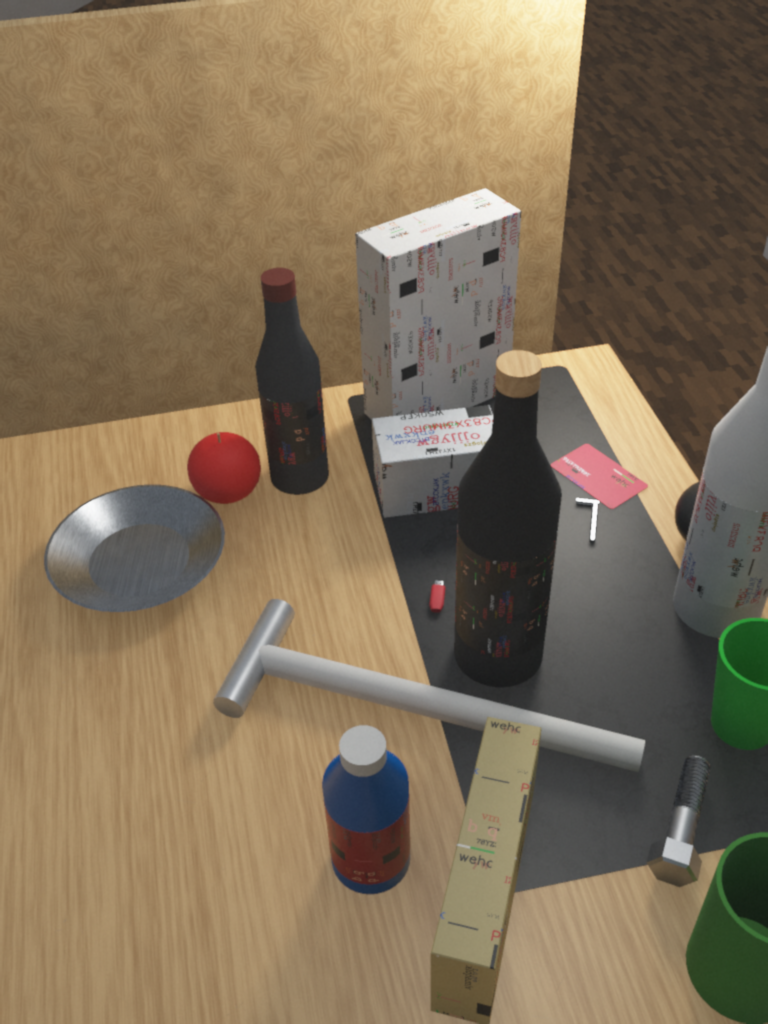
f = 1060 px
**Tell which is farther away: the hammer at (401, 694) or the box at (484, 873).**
hammer

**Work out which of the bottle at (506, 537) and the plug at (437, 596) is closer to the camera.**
bottle

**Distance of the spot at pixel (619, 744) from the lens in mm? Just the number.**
810

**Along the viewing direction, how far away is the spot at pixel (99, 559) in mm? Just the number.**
999

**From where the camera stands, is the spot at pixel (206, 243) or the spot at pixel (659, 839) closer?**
spot at pixel (659, 839)

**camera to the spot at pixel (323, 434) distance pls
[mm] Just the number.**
1036

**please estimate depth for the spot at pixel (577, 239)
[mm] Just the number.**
2940

